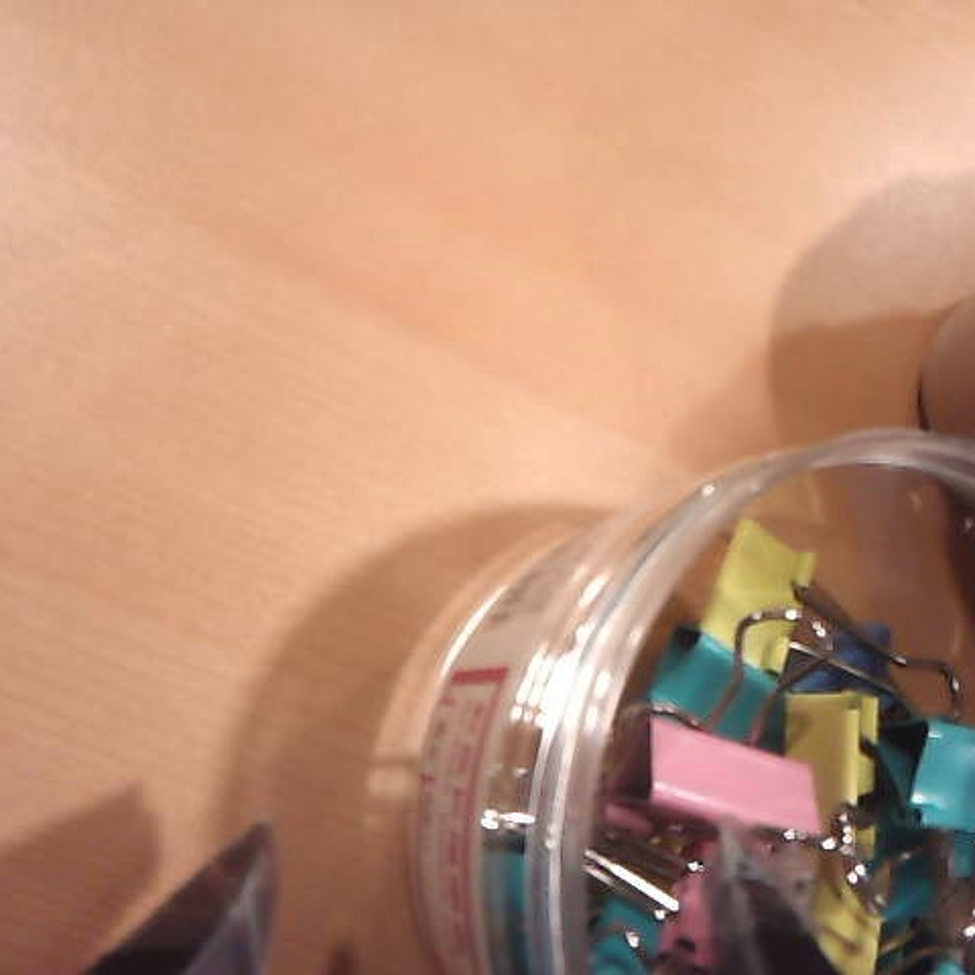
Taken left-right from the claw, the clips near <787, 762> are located 0.037 m to the right.
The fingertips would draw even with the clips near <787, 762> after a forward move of 0.028 m.
